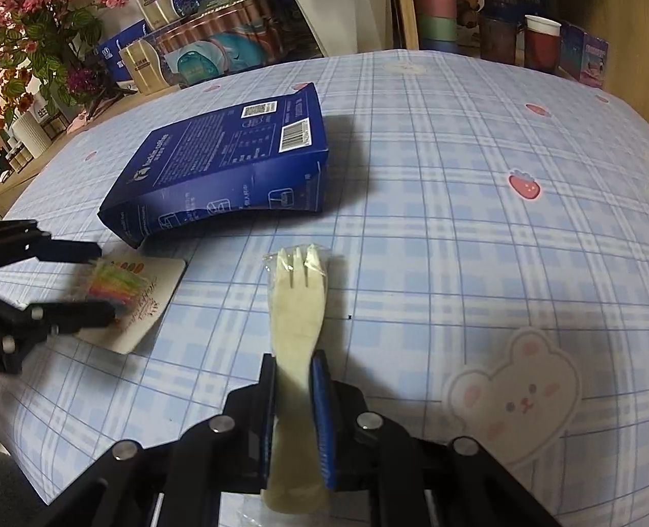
the wrapped cream plastic fork at x=299, y=306 range from camera: 0.134 m
sensor-to-pixel x=470, y=391 distance: 0.111 m
nearer item, pixel x=330, y=517 vs pixel x=438, y=99: Pixel x=330, y=517
pixel x=200, y=471 camera distance: 0.055 m
pixel x=460, y=44 camera distance: 0.440 m
